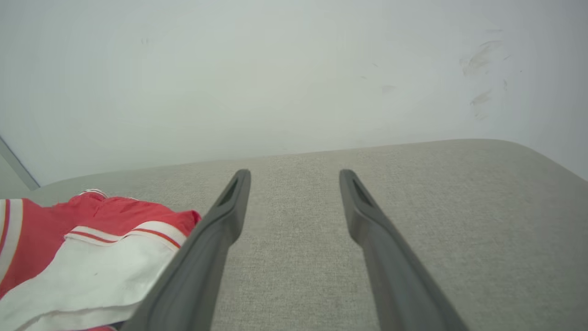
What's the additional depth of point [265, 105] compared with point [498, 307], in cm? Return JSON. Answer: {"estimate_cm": 40.1}
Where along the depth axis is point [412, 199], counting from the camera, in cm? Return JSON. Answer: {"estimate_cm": 27.3}
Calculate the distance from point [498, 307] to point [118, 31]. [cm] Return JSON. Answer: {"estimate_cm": 78.6}
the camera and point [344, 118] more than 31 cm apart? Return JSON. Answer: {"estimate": true}
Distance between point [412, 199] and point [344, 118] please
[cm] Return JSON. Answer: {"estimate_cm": 32.5}
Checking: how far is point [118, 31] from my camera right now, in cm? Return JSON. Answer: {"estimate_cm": 50.7}
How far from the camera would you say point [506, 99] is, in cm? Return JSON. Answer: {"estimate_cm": 50.0}
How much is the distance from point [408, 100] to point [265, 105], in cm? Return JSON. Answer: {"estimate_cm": 34.2}
